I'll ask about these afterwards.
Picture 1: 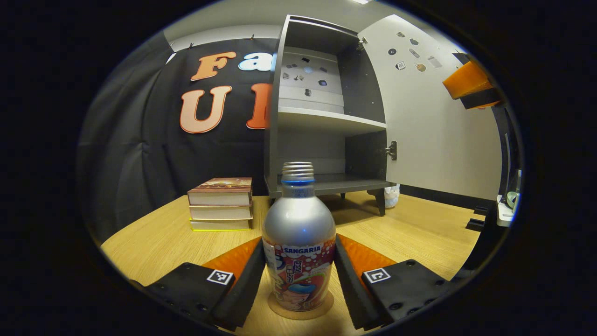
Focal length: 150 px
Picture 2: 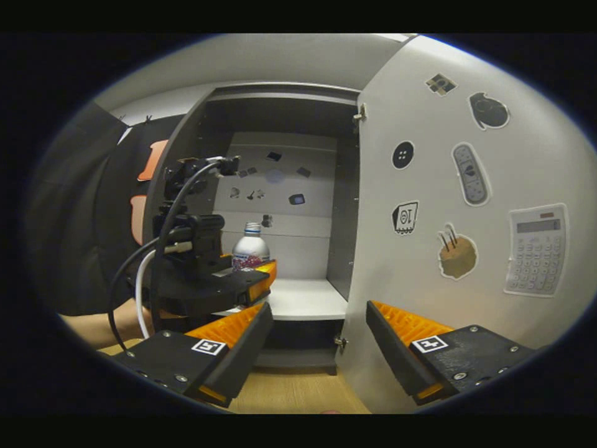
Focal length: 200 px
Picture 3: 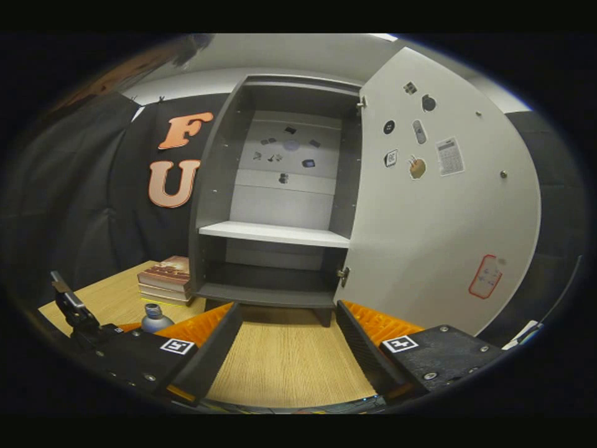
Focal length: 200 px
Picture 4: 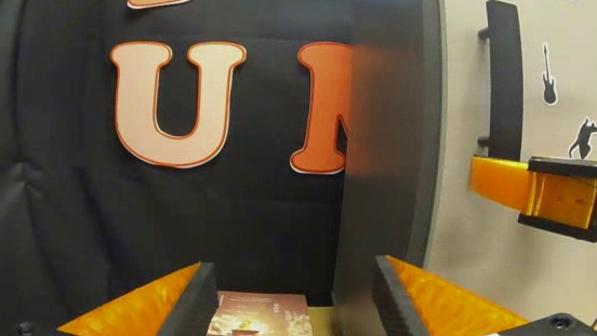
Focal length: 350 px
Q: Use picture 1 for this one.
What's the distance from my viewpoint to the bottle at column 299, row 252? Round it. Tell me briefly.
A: Somewhere near 4 inches.
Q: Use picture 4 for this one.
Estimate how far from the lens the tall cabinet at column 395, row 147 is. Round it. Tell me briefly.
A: Depth: 14 inches.
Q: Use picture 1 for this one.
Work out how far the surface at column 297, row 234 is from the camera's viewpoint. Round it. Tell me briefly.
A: About 4 inches.
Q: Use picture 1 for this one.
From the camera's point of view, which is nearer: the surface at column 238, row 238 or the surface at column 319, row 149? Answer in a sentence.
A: The nearer one is the surface at column 238, row 238.
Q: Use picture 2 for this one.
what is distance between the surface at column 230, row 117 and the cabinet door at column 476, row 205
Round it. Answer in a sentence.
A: They're about 20 inches apart.
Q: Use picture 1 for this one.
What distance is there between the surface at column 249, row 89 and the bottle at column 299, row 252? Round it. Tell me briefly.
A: Approximately 34 inches.
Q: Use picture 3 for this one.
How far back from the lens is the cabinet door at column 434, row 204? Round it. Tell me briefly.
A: Roughly 7 inches.
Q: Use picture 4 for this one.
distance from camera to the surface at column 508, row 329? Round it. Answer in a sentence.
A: Its depth is about 3 inches.
